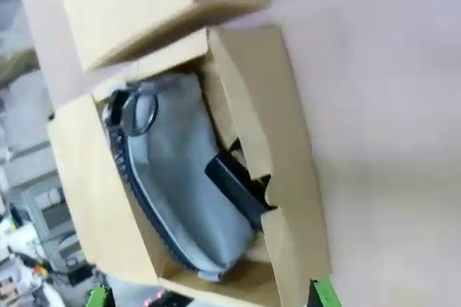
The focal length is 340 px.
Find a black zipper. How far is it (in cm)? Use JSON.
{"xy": [118, 142], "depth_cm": 28.8}
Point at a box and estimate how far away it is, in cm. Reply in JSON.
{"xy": [242, 66], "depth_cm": 22.3}
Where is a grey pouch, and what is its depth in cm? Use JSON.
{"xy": [156, 120], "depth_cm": 28.2}
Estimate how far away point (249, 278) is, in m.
0.362
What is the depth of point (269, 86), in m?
0.242
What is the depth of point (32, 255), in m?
1.860
